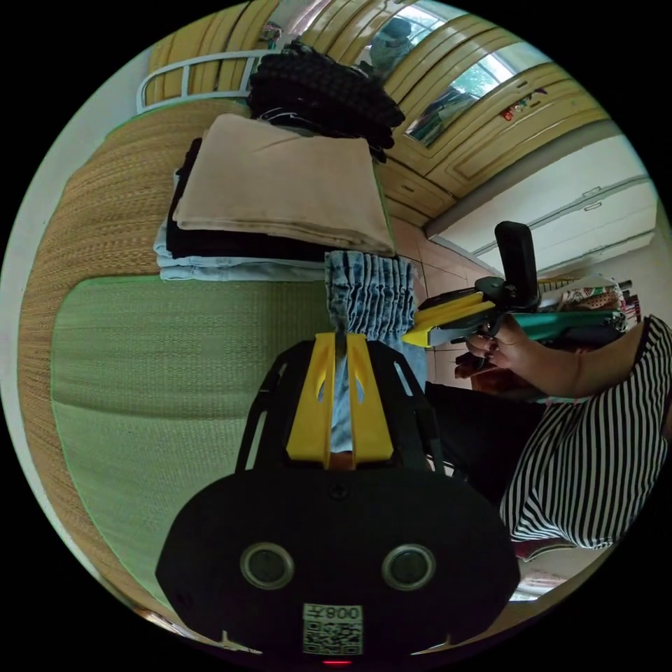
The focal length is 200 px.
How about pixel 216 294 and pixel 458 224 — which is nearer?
pixel 216 294

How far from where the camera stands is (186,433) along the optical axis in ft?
0.791

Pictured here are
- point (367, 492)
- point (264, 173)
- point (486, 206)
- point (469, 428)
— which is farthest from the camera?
point (486, 206)

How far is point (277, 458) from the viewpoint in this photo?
6.0 centimetres

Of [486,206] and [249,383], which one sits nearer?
[249,383]

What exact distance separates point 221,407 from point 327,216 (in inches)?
13.55

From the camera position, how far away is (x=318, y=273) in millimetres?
346

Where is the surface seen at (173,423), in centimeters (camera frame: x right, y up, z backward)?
(-26.8, -12.7, -23.4)

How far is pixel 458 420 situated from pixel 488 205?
4.988ft

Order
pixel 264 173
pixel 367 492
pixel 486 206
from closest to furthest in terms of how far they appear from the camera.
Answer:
pixel 367 492 < pixel 264 173 < pixel 486 206

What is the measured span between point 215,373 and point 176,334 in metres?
0.093

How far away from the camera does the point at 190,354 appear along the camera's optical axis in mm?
261

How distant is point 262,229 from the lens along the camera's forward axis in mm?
231

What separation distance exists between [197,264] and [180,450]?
30.3 centimetres

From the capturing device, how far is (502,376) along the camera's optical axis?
2.687ft

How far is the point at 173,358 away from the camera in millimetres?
248

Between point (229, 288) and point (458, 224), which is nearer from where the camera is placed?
point (229, 288)

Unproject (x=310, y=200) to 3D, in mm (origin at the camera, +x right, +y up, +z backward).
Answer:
(-46, 226, -262)

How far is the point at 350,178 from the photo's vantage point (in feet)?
1.020

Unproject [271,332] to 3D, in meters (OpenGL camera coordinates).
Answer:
(-0.114, 0.020, -0.318)

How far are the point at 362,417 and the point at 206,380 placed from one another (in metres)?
0.293

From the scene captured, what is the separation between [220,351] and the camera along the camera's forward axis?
282 mm

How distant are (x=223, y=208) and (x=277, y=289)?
0.162 metres
